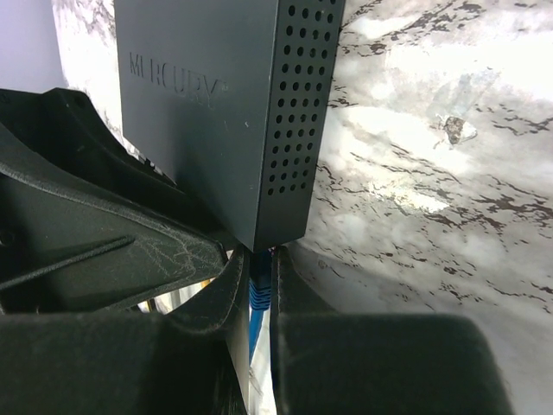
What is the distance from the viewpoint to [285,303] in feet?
0.276

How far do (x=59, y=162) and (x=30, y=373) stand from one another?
6.51 inches

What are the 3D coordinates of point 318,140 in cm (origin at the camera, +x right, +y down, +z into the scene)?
(1.4, -2.4, 12.0)

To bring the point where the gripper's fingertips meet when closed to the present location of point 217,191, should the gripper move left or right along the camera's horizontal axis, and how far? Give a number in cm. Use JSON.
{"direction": "left", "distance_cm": 1.8}

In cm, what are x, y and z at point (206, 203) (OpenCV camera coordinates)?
(-3.2, -0.2, 14.7)

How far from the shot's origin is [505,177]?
0.258ft

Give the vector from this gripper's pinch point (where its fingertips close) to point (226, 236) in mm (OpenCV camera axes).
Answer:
(-17, -8, 0)

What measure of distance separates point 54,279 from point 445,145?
144 mm

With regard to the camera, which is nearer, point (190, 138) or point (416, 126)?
point (416, 126)

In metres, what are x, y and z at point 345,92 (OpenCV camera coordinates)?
(0.021, -0.038, 0.110)

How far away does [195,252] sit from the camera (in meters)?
0.124

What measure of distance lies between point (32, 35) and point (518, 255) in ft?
2.182

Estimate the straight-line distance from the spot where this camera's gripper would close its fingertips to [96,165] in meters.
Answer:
0.094

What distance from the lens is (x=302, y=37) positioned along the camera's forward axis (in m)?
0.098

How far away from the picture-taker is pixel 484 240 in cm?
8.5

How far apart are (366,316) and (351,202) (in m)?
0.086

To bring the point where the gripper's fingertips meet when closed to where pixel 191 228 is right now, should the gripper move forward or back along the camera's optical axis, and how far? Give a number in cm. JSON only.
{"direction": "back", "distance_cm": 2.2}

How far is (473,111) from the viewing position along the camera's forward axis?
0.081m

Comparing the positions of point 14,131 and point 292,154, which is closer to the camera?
point 292,154

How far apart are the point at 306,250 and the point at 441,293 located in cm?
5.6

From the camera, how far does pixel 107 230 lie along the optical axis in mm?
124

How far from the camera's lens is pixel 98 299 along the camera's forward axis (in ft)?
0.429

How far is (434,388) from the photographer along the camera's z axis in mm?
29

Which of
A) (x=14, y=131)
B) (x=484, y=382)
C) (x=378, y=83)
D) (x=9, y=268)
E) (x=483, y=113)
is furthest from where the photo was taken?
(x=14, y=131)

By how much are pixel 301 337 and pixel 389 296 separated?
0.289 feet

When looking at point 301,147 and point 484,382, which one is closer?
point 484,382

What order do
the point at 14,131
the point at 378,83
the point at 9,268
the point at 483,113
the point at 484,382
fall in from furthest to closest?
the point at 14,131, the point at 9,268, the point at 378,83, the point at 483,113, the point at 484,382
